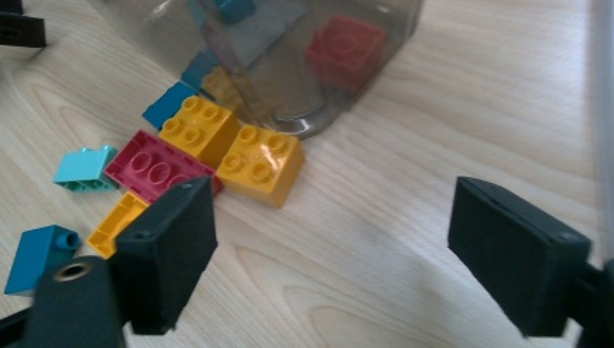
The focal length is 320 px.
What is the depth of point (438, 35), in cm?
18.8
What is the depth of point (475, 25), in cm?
18.6
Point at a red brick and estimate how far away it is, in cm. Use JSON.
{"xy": [346, 50], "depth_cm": 13.7}
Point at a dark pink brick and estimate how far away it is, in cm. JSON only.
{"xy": [155, 170], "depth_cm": 17.1}
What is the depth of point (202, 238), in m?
0.09
